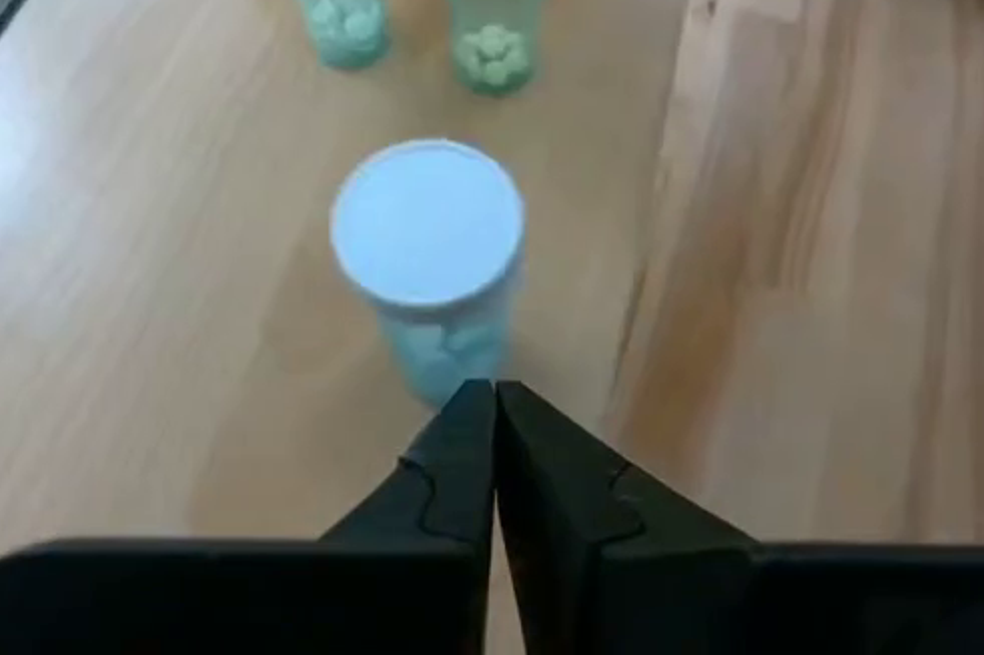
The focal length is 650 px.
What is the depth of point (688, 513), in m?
0.063
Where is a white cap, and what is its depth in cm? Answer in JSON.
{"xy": [429, 211], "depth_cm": 8.6}
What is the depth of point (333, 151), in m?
0.164
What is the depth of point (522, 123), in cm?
16.4
